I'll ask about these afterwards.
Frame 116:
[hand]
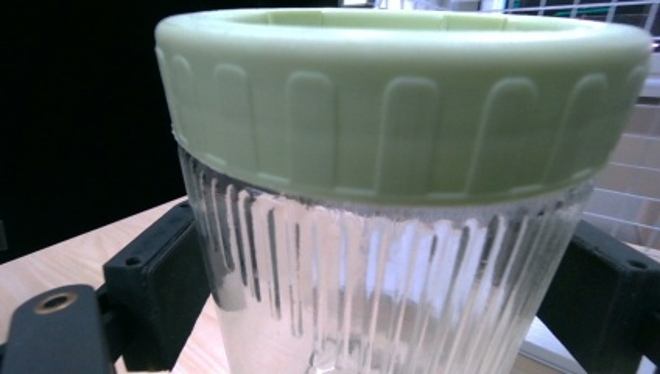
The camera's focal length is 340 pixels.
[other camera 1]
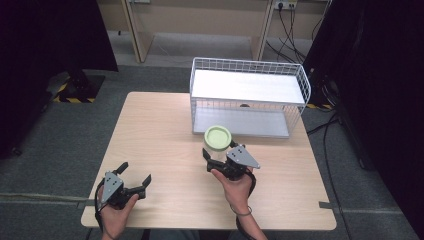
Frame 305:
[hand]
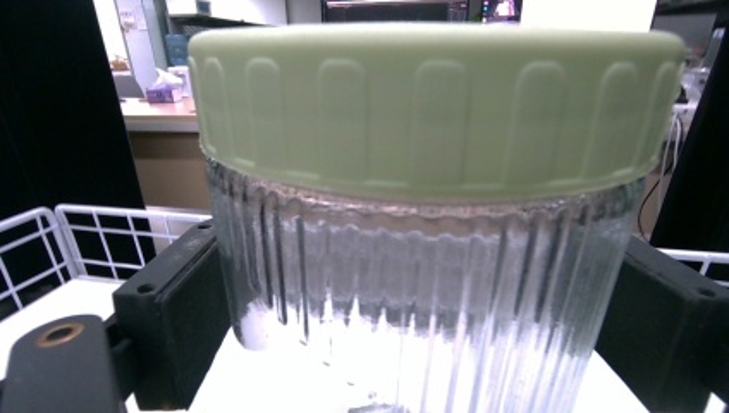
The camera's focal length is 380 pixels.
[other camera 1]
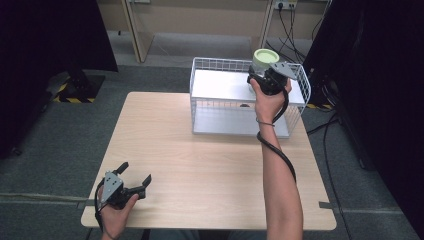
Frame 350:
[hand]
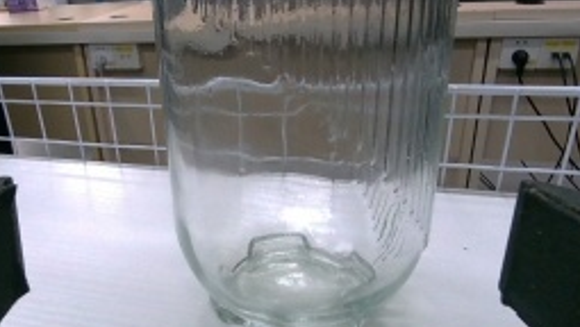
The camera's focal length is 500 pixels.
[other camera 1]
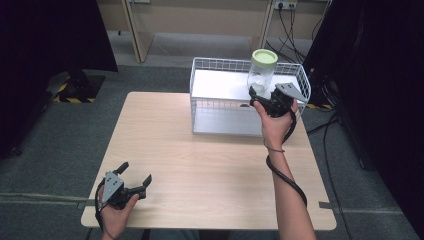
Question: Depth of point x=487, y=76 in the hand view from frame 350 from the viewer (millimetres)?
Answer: 1405

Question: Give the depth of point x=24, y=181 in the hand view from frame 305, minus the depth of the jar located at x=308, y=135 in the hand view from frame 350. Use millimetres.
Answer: 999

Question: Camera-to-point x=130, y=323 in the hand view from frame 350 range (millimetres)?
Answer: 163

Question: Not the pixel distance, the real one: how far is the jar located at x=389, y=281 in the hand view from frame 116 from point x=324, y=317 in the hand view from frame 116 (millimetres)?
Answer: 13

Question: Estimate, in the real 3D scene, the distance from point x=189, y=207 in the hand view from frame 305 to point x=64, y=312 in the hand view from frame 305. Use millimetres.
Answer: 1543

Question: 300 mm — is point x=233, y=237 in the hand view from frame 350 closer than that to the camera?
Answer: Yes.

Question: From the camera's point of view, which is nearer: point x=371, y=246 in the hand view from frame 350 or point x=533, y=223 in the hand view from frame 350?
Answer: point x=533, y=223 in the hand view from frame 350

